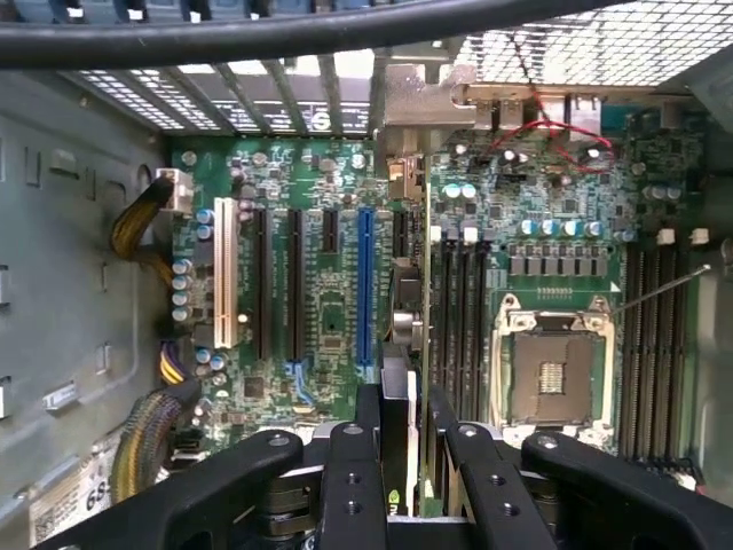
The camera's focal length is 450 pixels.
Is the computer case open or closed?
The computer case is open.
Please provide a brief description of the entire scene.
The view looks down into a metal computer case containing a green motherboard with white, black and blue expansion slots on the left and a processor socket flanked by memory slots on the right. A black gripper reaches in from the bottom and holds a card with a metal bracket edge-on near the centre. Bundled cables lie on the left, and a thin red wire hangs near the top right.
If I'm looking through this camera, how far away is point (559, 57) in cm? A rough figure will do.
about 20 centimetres
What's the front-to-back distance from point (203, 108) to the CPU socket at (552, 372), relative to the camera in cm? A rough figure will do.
about 6 centimetres
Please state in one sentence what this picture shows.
The picture shows a black gripper holding an expansion card edge-on above a green motherboard inside a computer case.
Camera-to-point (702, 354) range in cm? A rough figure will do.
about 27 centimetres
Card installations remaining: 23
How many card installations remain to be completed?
23 card installations
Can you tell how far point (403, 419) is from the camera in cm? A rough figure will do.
about 13 centimetres
